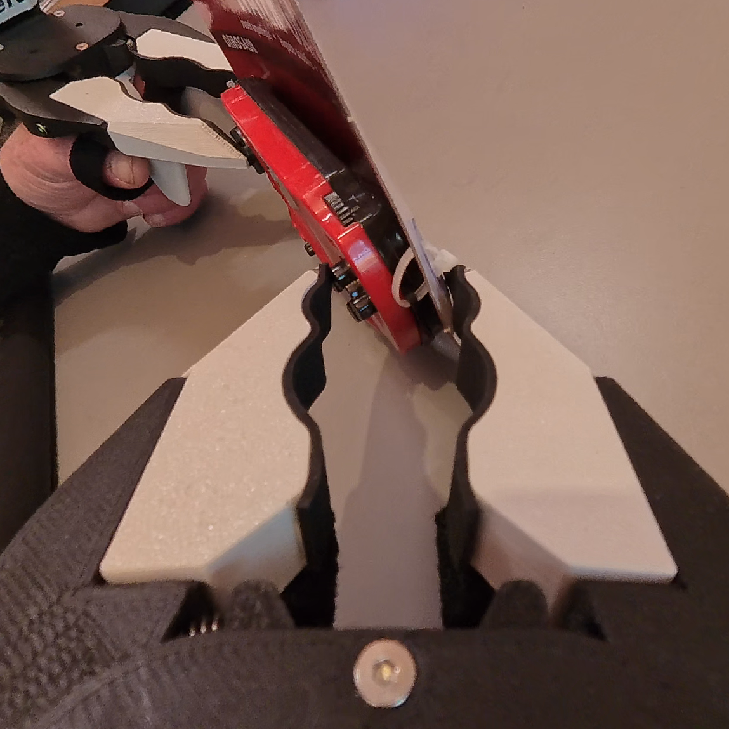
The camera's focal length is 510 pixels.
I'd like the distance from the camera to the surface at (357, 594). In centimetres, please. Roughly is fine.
Somewhere near 18 centimetres.
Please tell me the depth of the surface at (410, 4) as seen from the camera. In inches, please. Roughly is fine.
Roughly 14 inches from the viewpoint.
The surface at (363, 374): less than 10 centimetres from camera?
No
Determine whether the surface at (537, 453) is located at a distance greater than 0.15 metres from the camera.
No
